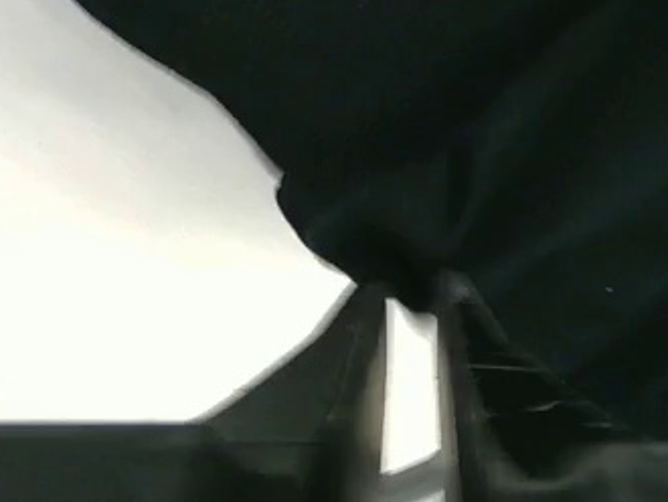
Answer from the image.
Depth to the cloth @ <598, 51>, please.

Around 6.3 inches.

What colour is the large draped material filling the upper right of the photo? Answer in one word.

Black

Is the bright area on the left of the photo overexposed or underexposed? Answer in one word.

Overexposed

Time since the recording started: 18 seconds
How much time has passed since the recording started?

18 seconds have passed since the recording started.

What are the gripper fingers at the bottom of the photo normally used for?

They are normally used for grasping and holding objects.

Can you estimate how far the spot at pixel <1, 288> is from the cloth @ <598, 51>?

Around 6.6 inches.

